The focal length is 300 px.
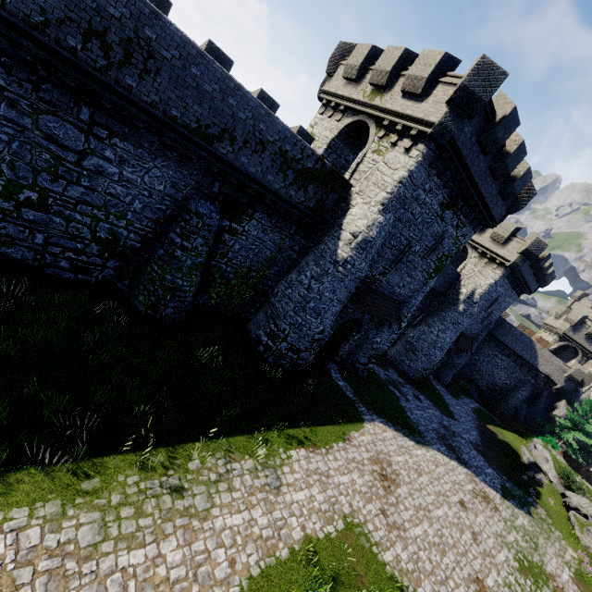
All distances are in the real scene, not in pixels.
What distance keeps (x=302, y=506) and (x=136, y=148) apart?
14216 millimetres

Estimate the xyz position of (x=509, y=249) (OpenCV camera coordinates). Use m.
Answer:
(19.74, -4.33, 27.41)

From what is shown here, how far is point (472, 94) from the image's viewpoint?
12.2m

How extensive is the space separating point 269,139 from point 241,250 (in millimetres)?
5693

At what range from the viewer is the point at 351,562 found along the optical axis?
9.62 metres

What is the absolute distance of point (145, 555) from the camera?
682 centimetres

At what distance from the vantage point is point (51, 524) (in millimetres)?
6312

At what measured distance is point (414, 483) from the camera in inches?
601

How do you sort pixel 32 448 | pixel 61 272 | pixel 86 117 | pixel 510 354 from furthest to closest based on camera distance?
pixel 510 354 → pixel 61 272 → pixel 86 117 → pixel 32 448

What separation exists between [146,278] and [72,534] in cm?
919

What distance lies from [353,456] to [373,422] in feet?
14.9

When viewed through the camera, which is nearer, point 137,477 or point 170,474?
point 137,477

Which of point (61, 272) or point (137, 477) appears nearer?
point (137, 477)

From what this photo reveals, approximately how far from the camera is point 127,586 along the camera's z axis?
625 centimetres

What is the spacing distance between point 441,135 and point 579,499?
97.8ft

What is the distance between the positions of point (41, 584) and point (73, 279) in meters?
10.6

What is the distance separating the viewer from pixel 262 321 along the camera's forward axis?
17.8m

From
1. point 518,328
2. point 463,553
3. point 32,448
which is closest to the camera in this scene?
point 32,448

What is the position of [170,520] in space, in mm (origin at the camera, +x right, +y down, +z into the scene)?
(-3247, 5811, 7668)

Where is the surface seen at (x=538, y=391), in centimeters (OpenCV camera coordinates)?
(3263, 1287, 3978)

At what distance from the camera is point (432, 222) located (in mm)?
17297

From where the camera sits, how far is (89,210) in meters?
11.5
